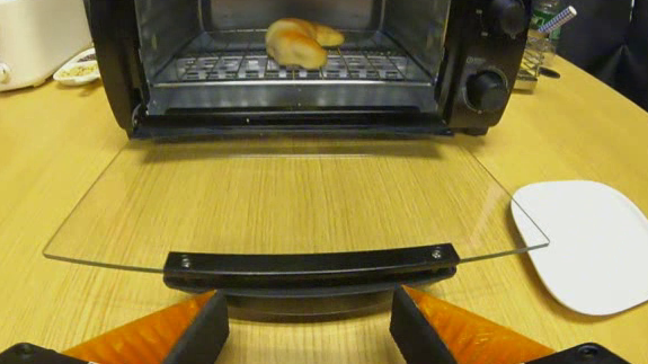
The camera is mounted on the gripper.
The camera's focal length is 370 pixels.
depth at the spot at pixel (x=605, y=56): 71.0 centimetres
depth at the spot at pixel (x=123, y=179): 24.8 centimetres
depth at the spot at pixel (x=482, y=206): 23.8 centimetres
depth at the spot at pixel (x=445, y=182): 25.9 centimetres
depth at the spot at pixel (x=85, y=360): 8.2 centimetres
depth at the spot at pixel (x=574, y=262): 18.6 centimetres
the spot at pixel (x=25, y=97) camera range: 35.2 centimetres
